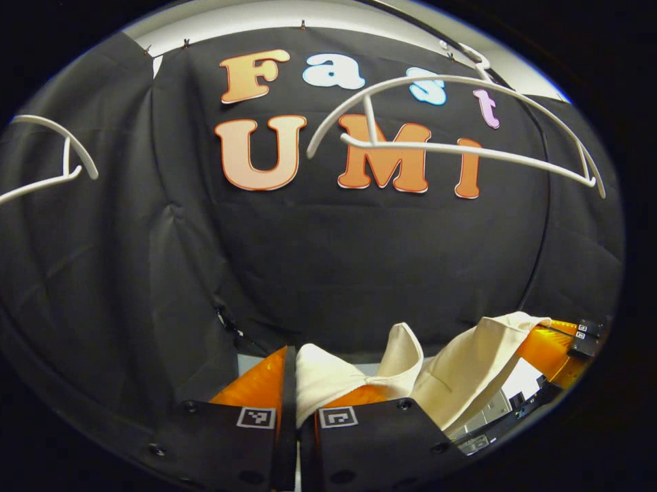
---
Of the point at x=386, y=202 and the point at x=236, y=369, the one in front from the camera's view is the point at x=386, y=202.
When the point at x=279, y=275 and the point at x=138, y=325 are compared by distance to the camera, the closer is the point at x=138, y=325.
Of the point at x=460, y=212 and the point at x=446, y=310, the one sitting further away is the point at x=446, y=310.
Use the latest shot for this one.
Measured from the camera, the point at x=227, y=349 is 1011 millimetres away.
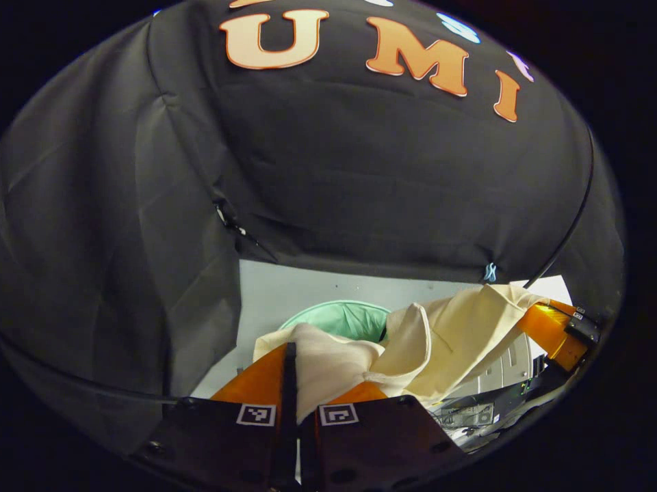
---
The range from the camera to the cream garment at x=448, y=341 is 160 millimetres.
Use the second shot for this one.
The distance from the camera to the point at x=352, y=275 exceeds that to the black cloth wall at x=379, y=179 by 453 millimetres.
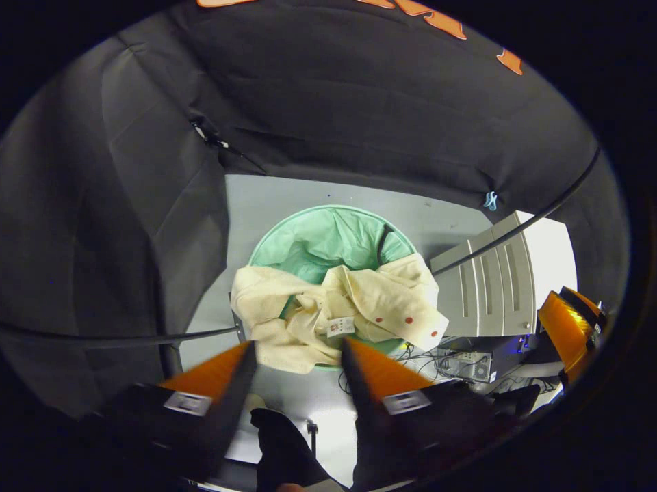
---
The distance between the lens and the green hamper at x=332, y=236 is 615 millimetres.
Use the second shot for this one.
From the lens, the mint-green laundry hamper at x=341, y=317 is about 624 millimetres away.
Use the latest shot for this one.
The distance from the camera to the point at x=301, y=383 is 739 millimetres.
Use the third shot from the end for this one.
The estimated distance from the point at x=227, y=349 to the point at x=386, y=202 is 1185 millimetres.
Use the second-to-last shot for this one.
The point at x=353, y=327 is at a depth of 633 millimetres.
